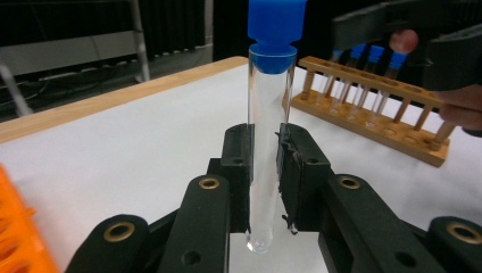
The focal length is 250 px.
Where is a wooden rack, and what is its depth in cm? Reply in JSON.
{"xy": [424, 145], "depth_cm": 35.5}
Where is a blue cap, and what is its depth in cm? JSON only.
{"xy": [376, 50], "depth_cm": 33.9}
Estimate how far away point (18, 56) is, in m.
1.29
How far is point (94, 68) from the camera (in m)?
1.98
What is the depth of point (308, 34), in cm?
110.4
